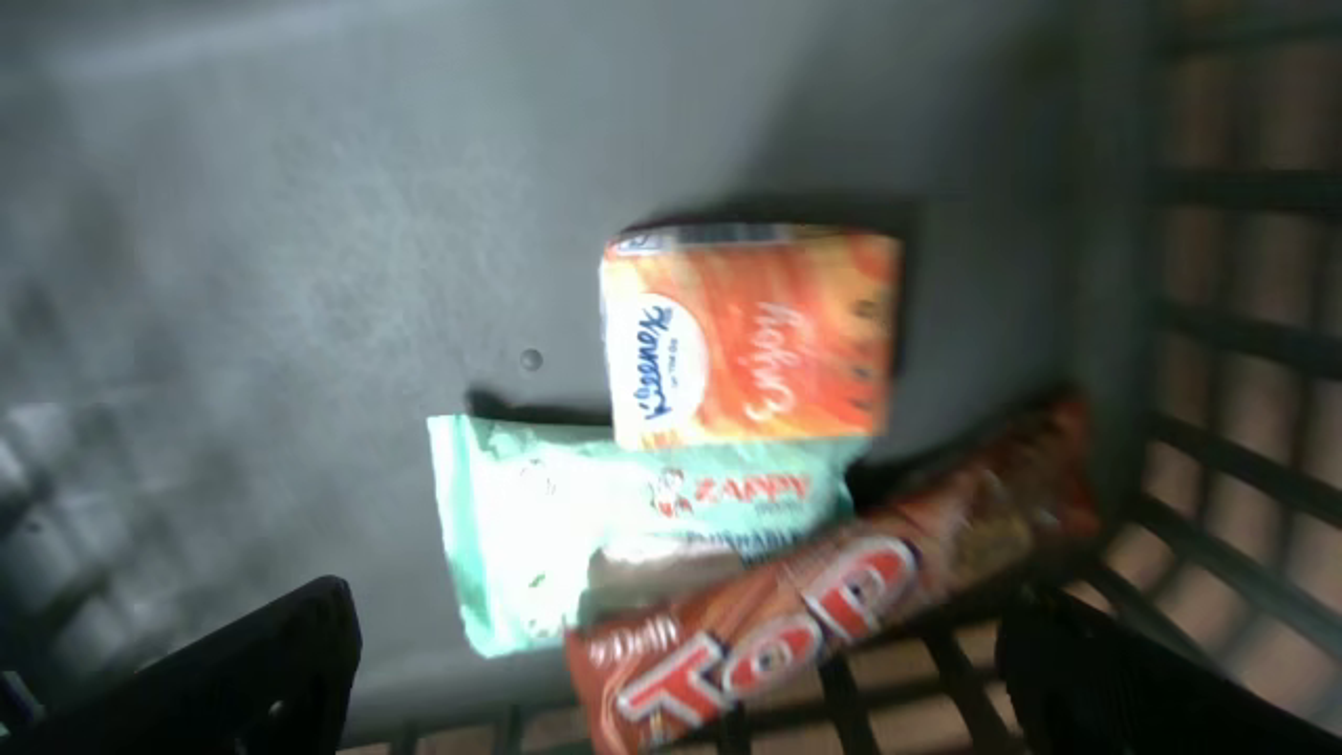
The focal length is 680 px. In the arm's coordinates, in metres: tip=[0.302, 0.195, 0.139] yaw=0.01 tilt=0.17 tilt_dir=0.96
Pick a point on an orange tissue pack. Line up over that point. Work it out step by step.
Orange tissue pack: pixel (753, 338)
Spot straight below the gripper: (642, 420)
Gap right in the image ≈ 0.026 m
Gap up in the image ≈ 0.021 m
Image right, in the arm's axes = (cos(yaw), sin(yaw)) = (cos(0.01), sin(0.01)) = (1.000, 0.010)
Image up, in the arm's axes = (-sin(yaw), cos(yaw)) = (-0.010, 1.000)
Move = gap right × image right + gap up × image up = 0.026 × (1.000, 0.010) + 0.021 × (-0.010, 1.000) = (0.026, 0.021) m
Target = tip + move = (0.302, 0.195) + (0.026, 0.021) = (0.328, 0.216) m
Length of the move = √(0.026² + 0.021²) = 0.033 m
Lined up before moving (within 0.02 m)? 0.033 ≥ 0.02, so no
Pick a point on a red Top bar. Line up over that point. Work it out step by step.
Red Top bar: pixel (839, 611)
Spot straight below the gripper: (642, 420)
Gap right in the image ≈ 0.053 m
Gap up in the image ≈ -0.058 m
Image right, in the arm's axes = (cos(yaw), sin(yaw)) = (cos(0.01), sin(0.01)) = (1.000, 0.010)
Image up, in the arm's axes = (-sin(yaw), cos(yaw)) = (-0.010, 1.000)
Move = gap right × image right + gap up × image up = 0.053 × (1.000, 0.010) + (-0.058) × (-0.010, 1.000) = (0.054, -0.057) m
Target = tip + move = (0.302, 0.195) + (0.054, -0.057) = (0.356, 0.138) m
Length of the move = √(0.054² + (-0.057)²) = 0.079 m
Lined up before moving (within 0.02 m)? 0.079 ≥ 0.02, so no
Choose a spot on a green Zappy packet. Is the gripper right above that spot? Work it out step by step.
Green Zappy packet: pixel (632, 527)
Spot straight below the gripper: (642, 420)
Gap right in the image ≈ -0.002 m
Gap up in the image ≈ -0.039 m
Image right, in the arm's axes = (cos(yaw), sin(yaw)) = (cos(0.01), sin(0.01)) = (1.000, 0.010)
Image up, in the arm's axes = (-sin(yaw), cos(yaw)) = (-0.010, 1.000)
Move = gap right × image right + gap up × image up = -0.002 × (1.000, 0.010) + (-0.039) × (-0.010, 1.000) = (-0.002, -0.039) m
Target = tip + move = (0.302, 0.195) + (-0.002, -0.039) = (0.300, 0.156) m
Length of the move = √((-0.002)² + (-0.039)²) = 0.039 m
Lined up (within 0.02 m)? 0.039 ≥ 0.02, so no
